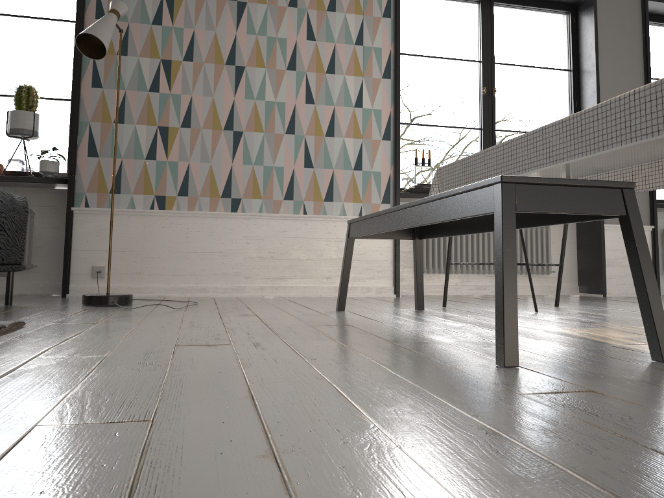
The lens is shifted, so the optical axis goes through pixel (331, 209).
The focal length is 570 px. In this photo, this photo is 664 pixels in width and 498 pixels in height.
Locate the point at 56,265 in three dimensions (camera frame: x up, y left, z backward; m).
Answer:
(-0.40, 1.96, -4.08)

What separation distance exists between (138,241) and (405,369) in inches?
121

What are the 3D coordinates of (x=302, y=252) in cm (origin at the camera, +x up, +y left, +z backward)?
(-31, 22, -419)

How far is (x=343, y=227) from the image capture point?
428 cm

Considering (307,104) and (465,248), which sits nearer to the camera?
(307,104)

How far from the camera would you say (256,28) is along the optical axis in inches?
168

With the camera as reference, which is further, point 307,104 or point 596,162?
point 307,104

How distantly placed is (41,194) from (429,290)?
9.93 ft

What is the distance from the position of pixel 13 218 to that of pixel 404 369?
7.32ft

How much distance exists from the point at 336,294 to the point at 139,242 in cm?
144

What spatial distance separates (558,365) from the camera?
1355 millimetres

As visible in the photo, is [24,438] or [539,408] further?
[539,408]

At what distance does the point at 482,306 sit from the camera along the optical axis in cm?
337

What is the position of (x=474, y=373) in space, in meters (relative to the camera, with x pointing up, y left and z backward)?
(-0.36, -0.31, -1.25)

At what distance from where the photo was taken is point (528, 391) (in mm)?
1072

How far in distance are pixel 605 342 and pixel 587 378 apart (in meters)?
0.68

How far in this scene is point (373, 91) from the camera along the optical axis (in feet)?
14.6

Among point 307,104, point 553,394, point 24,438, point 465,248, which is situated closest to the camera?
point 24,438

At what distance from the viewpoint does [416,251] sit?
9.69 feet

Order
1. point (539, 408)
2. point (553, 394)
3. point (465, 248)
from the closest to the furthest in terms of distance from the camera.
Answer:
1. point (539, 408)
2. point (553, 394)
3. point (465, 248)

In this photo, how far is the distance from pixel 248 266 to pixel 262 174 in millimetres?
680

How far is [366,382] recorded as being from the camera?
112cm

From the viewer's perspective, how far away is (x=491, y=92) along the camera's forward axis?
16.0 feet
